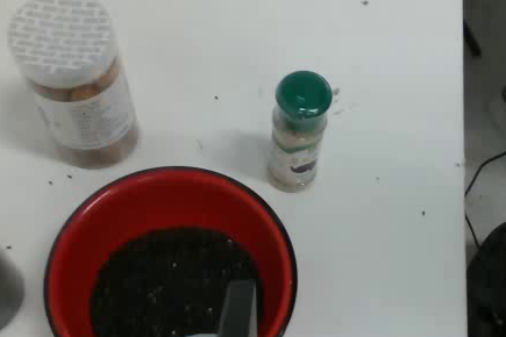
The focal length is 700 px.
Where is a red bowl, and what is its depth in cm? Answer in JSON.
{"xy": [164, 196], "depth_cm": 47.7}
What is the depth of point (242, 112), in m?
0.560
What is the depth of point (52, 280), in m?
0.428
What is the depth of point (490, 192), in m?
1.174
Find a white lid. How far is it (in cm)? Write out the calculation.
Position in the image: (61, 36)
Edges: (12, 53), (110, 26)
Size in pixels = sqrt((110 - 12)**2 + (53 - 26)**2) = 102 px
Real size ~ 6.1 cm
Distance from the camera = focal length * real size / size in pixels = 700 * 6.1 / 102 = 41.9 cm
